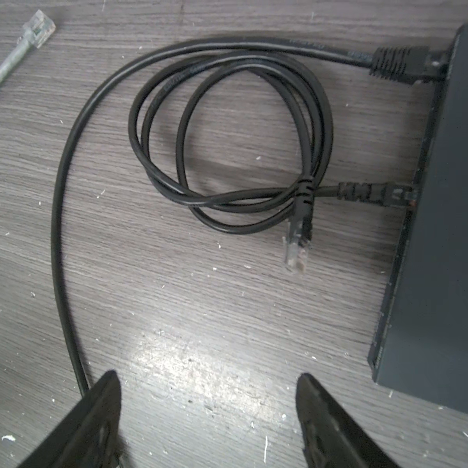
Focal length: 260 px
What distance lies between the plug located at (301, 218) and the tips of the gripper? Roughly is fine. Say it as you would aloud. eight centimetres
